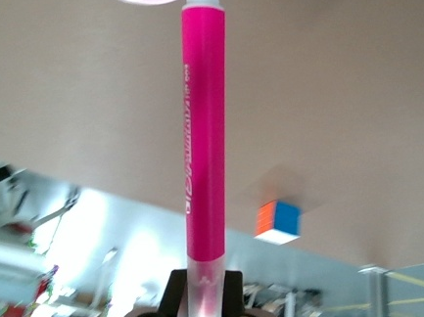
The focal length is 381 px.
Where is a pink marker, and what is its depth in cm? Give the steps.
Position in the image: (204, 131)
Opposite edges: (184, 169), (225, 169)
Size in the image = 225 − 184 = 41 px
Real size ≈ 1.4 cm
Distance = focal length × real size / size in the image = 381 × 1.4 / 41 = 13.0 cm
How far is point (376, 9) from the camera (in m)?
0.329
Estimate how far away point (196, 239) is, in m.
0.137
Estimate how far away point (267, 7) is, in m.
0.344
